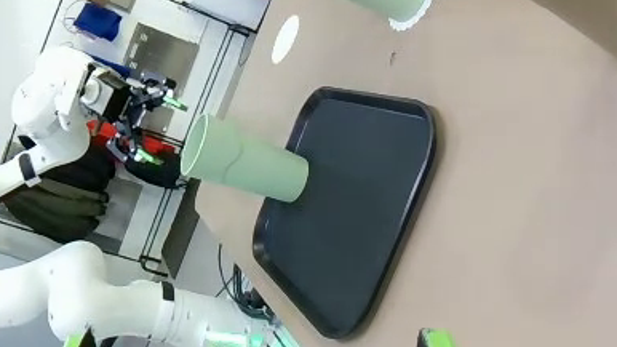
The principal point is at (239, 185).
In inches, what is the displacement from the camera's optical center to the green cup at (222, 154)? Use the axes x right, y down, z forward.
(-0.8, -1.9, 28.4)
